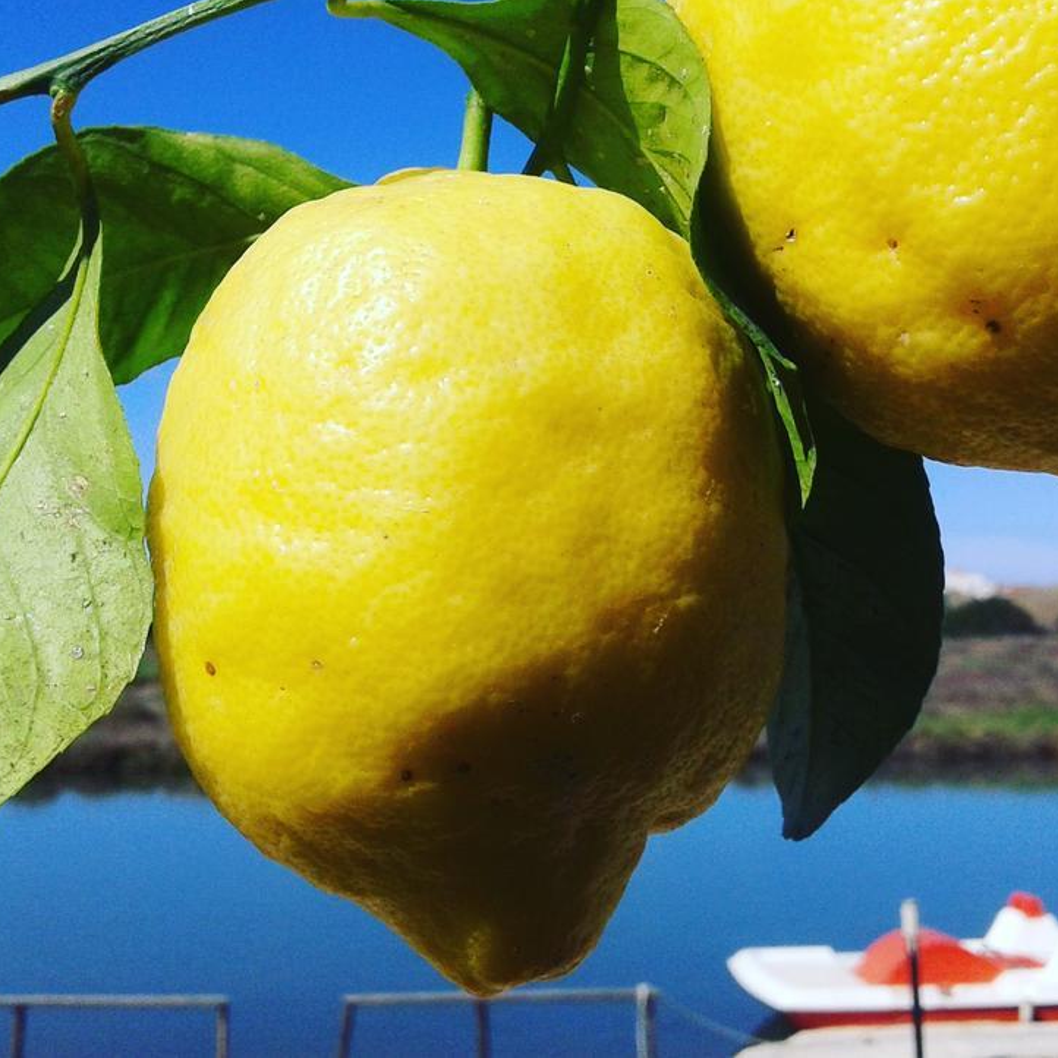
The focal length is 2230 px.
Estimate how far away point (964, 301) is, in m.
0.281
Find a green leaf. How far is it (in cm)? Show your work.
Location: (855, 622)
Endpoints: (808, 835), (881, 446)
Apparent size = √((881 − 808)² + (835 − 446)²) = 396 px
True size ≈ 5.2 cm
Distance = focal length × true size / apparent size = 2230 × 5.2 / 396 = 29.3 cm
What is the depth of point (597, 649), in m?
0.279
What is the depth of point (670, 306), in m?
0.282
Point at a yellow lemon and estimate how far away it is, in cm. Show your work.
Location: (466, 559)
Endpoints: (449, 172), (484, 992)
Apparent size = √((484 − 449)² + (992 − 172)²) = 821 px
True size ≈ 10.3 cm
Distance = focal length × true size / apparent size = 2230 × 10.3 / 821 = 28.0 cm
